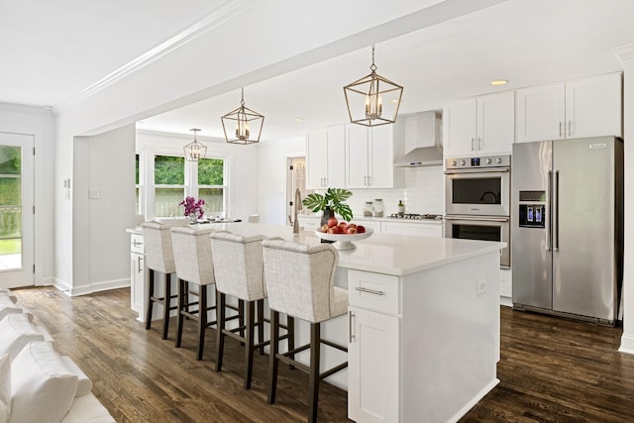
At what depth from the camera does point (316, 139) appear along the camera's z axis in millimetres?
7312

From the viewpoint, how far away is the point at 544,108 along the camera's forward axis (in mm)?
4480

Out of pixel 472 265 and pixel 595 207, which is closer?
pixel 472 265

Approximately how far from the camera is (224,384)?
9.36 feet

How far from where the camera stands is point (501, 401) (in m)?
2.62

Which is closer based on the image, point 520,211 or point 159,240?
point 159,240

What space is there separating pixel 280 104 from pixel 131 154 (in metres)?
2.28

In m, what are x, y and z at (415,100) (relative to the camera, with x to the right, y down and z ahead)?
(1.23, -1.38, 5.26)

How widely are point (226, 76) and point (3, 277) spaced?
4882 millimetres

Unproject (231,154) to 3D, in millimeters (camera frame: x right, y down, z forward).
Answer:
(-1827, -1225, 9023)

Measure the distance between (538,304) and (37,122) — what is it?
22.1ft

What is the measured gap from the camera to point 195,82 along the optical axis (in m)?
3.18

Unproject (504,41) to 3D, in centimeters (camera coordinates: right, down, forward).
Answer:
(143, -130, 322)

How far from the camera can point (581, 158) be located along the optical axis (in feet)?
13.7

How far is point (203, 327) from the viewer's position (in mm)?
3264

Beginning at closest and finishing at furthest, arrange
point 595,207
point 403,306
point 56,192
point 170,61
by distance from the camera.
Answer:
point 403,306
point 170,61
point 595,207
point 56,192

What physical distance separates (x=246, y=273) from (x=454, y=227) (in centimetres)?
324

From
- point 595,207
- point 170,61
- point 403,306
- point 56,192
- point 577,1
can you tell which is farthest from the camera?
point 56,192

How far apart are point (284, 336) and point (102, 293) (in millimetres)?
3712

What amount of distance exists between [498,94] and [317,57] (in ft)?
10.4

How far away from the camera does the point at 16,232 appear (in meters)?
5.70

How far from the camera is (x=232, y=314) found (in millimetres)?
3842

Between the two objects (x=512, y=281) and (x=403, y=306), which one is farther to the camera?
(x=512, y=281)
